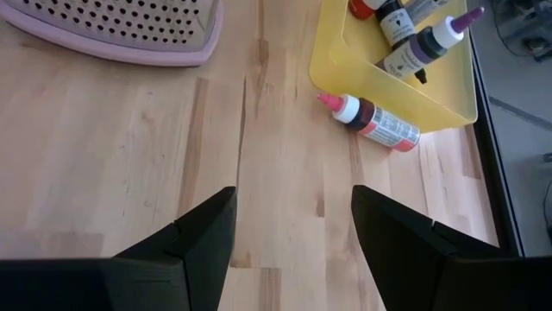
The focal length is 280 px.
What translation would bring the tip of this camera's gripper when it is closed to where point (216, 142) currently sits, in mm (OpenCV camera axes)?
(-59, -27, 129)

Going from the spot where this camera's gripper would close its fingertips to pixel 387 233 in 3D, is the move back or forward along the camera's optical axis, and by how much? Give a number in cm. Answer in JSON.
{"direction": "back", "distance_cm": 2.8}

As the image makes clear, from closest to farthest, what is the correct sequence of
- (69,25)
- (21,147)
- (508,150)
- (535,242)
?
(21,147) → (69,25) → (535,242) → (508,150)

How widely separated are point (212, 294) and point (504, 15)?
12.538 ft

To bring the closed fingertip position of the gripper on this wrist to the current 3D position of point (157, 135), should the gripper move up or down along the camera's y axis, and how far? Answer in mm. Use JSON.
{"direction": "up", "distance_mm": 33}

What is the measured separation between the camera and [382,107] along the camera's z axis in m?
0.297

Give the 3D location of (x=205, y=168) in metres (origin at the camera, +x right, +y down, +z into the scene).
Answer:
(-0.055, 0.012, 0.228)

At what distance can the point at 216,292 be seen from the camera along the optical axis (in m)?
0.081

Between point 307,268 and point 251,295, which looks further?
point 307,268

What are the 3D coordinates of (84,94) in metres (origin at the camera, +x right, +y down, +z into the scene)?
(-0.139, -0.043, 0.204)

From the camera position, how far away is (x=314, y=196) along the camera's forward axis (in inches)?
10.43

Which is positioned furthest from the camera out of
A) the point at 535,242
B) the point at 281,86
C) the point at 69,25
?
the point at 535,242

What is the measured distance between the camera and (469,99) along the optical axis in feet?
1.037

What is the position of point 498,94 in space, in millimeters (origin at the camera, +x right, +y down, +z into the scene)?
(1850, -483, 2298)

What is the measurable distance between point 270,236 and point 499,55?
10.501 feet

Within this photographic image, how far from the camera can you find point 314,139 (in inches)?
11.18

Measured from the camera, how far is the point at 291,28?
0.315 m

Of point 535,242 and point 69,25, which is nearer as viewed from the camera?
point 69,25

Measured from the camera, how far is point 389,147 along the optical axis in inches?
12.91

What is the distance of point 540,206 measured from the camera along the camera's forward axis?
2.057m

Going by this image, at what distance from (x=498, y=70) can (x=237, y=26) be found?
2991 mm

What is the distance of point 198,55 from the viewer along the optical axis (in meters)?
0.236

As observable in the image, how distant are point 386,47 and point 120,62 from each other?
12.77 inches

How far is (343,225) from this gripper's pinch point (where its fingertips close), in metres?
0.177

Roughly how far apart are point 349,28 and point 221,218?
1.134ft

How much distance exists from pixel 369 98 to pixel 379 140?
0.154ft
